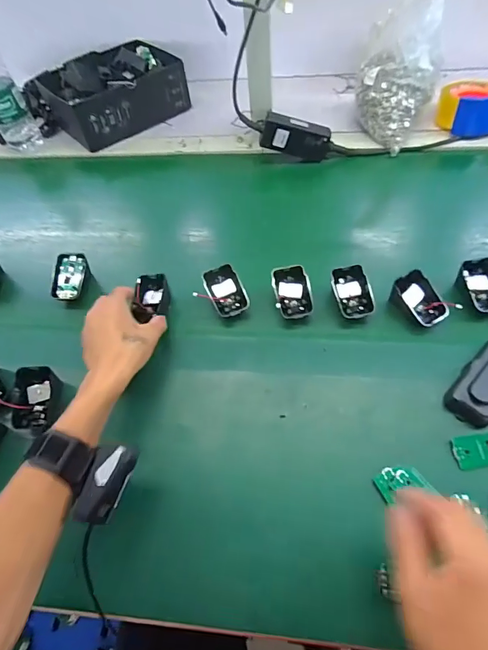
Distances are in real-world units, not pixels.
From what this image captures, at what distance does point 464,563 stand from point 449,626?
0.041m

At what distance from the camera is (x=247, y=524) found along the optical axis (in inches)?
15.48

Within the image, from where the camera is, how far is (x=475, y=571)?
0.875 ft

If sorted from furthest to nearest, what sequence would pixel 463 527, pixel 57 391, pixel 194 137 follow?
pixel 194 137 > pixel 57 391 > pixel 463 527

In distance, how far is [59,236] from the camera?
64.0 cm

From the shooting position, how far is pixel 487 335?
1.584 feet

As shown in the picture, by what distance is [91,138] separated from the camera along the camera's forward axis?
737mm

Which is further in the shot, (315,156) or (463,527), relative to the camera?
(315,156)

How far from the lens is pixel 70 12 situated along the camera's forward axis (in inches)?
53.95

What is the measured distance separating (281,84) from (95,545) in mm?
855

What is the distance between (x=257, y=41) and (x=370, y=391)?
546 millimetres

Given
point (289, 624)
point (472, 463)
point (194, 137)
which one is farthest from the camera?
point (194, 137)

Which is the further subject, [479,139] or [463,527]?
[479,139]

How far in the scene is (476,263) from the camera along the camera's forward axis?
0.499 metres

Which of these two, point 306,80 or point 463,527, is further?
point 306,80

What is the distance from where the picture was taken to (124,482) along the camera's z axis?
13.99 inches

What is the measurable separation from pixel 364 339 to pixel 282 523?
0.771 feet

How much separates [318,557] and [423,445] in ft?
0.508

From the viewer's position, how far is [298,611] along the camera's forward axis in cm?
35.7

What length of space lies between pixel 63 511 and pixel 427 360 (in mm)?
414

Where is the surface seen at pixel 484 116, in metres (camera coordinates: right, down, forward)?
(0.419, -0.363, 0.686)

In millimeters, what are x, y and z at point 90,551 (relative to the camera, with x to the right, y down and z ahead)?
(-132, 194, 337)

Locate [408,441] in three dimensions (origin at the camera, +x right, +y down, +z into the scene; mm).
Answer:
(173, 123, 415)
